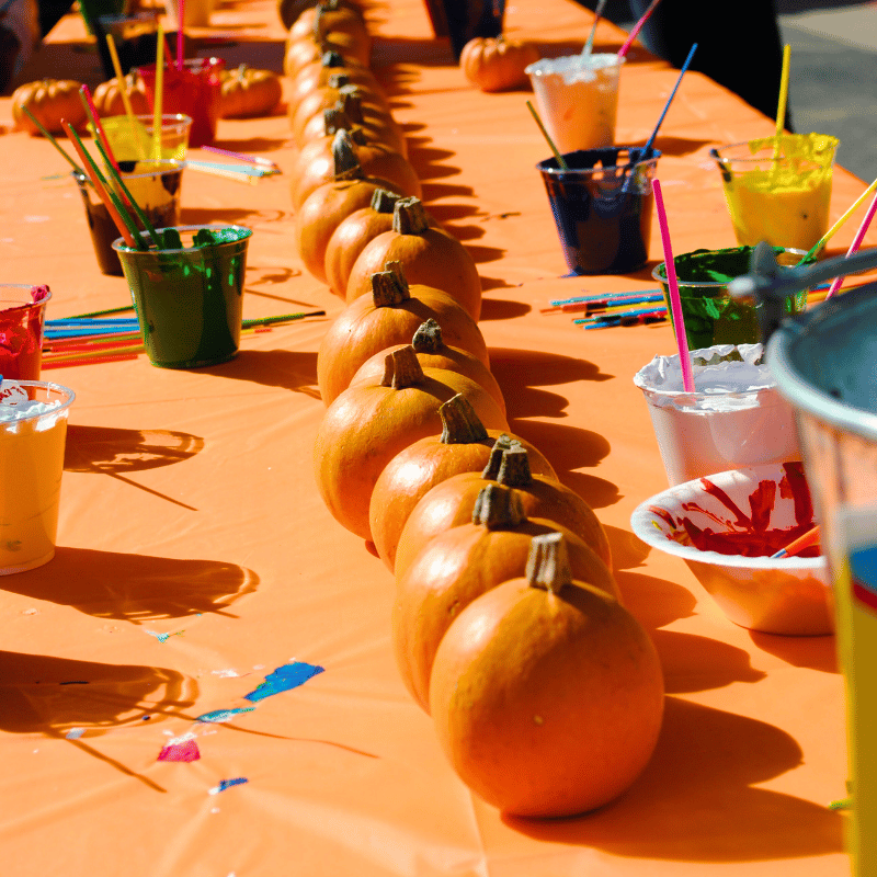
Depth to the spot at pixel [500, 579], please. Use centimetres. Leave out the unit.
74.8
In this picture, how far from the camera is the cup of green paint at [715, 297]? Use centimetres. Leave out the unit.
104.8
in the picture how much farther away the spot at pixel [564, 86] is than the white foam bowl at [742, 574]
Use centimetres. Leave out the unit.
96.6
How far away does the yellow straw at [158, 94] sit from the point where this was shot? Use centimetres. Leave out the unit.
150.8
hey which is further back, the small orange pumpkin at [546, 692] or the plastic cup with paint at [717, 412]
plastic cup with paint
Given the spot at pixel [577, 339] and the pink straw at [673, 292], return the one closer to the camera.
pink straw at [673, 292]
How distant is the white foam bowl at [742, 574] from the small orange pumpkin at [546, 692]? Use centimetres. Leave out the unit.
14.5
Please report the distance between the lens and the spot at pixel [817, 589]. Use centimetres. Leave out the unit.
79.2
